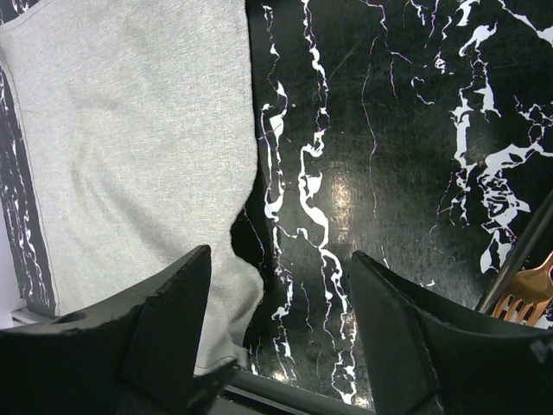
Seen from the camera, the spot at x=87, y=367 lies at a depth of 5.7 centimetres.
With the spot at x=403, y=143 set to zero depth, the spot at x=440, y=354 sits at -18.0 centimetres.
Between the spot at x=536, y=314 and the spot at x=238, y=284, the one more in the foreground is the spot at x=536, y=314.
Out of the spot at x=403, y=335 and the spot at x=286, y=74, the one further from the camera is the spot at x=286, y=74.
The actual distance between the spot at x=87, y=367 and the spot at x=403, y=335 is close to 6.8 centimetres.
